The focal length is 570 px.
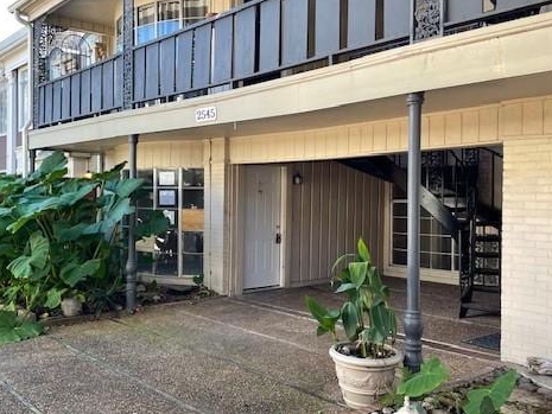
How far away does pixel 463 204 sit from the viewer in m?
10.8

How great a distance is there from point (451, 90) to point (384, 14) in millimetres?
973

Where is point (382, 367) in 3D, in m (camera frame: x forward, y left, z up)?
(4.68, -0.85, -1.29)

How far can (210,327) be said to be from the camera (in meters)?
7.61

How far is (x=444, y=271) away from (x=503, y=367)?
5.50 m

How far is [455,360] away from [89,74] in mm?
7675

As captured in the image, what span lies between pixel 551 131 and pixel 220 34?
410 centimetres

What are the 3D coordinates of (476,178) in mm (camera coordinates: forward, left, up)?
(10381, -3541, 506)

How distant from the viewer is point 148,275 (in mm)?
10616

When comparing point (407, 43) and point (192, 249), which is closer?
point (407, 43)

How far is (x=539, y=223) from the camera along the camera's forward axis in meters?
5.74

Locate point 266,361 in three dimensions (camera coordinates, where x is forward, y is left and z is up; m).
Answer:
(6.14, 0.11, -1.65)

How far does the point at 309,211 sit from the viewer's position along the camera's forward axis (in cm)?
1094

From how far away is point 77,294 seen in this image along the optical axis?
8.15m

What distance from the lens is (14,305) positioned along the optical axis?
25.6 feet

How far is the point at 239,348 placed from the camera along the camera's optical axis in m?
6.66

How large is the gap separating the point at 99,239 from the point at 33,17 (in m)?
5.58

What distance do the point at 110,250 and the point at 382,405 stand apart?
17.6ft

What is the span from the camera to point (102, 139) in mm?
9604

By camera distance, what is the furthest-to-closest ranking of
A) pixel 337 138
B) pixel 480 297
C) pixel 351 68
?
pixel 480 297 → pixel 337 138 → pixel 351 68

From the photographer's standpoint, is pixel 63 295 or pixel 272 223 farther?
pixel 272 223

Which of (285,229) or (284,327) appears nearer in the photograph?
(284,327)

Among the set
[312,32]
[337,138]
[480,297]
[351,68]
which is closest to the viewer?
[351,68]
